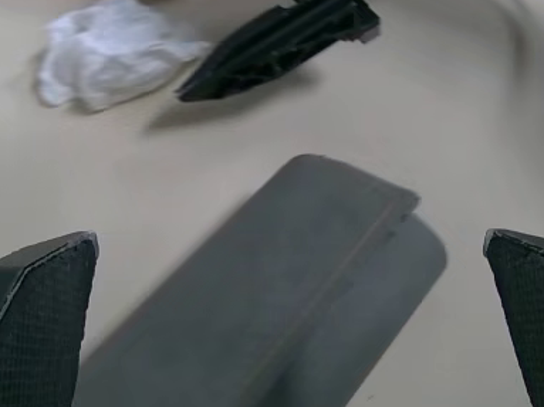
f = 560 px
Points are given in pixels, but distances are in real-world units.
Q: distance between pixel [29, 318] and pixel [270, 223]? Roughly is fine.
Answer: 11 centimetres.
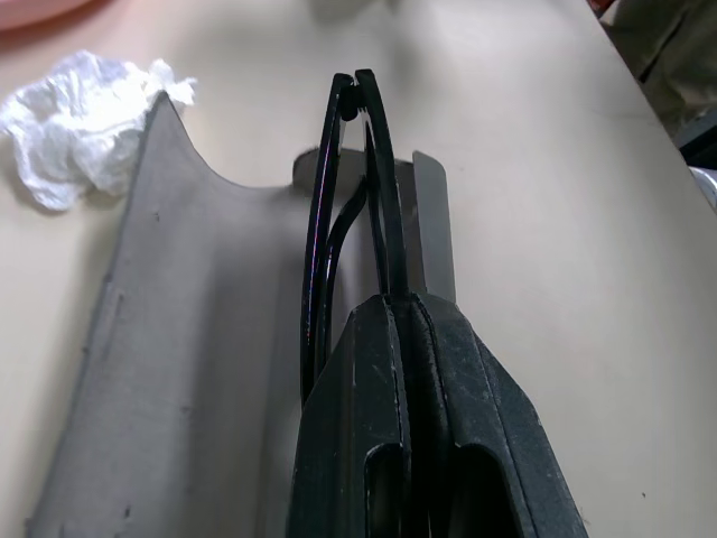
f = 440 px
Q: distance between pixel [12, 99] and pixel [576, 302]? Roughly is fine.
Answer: 23 centimetres.
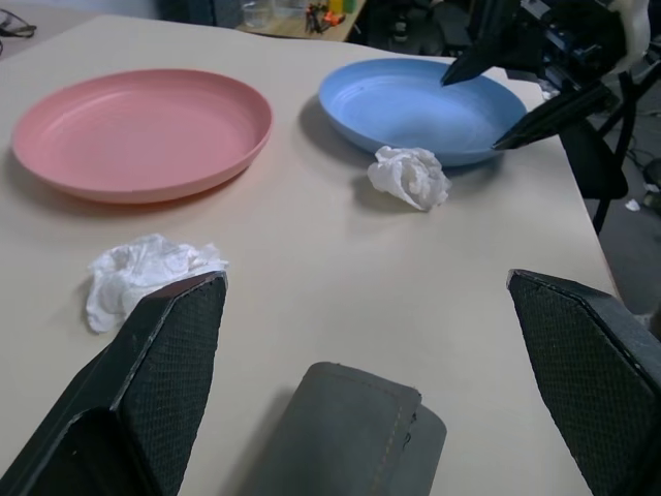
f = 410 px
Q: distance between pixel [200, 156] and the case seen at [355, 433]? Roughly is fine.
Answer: 26 centimetres.
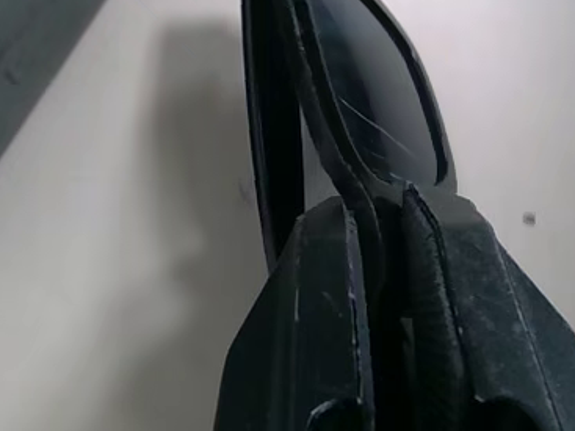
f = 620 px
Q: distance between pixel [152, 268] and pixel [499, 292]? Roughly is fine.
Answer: 7 centimetres.
